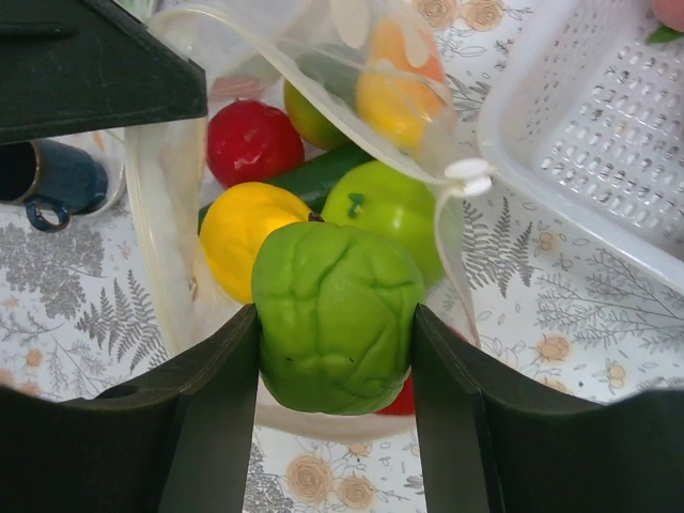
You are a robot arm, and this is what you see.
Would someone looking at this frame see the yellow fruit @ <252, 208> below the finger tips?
No.

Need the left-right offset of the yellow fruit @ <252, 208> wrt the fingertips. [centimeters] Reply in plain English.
The left/right gap between the gripper fingers and the yellow fruit @ <252, 208> measures 5cm left.

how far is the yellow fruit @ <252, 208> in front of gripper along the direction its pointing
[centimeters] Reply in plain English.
The approach depth from the fingertips to the yellow fruit @ <252, 208> is about 9cm.

